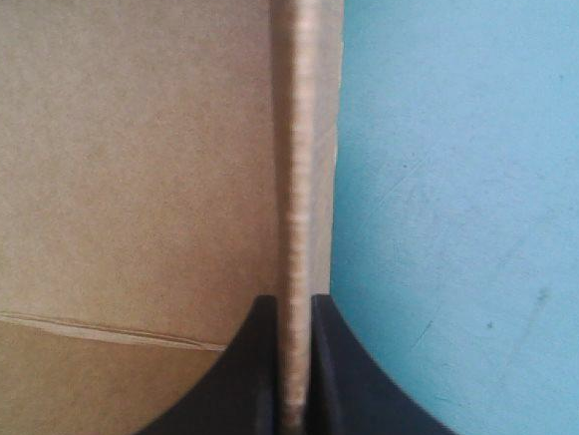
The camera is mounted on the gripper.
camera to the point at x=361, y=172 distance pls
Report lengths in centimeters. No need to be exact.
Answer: 34
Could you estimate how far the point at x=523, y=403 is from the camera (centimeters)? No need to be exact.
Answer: 31
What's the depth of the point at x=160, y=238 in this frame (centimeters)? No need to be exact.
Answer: 18
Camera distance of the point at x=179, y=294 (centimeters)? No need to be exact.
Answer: 19
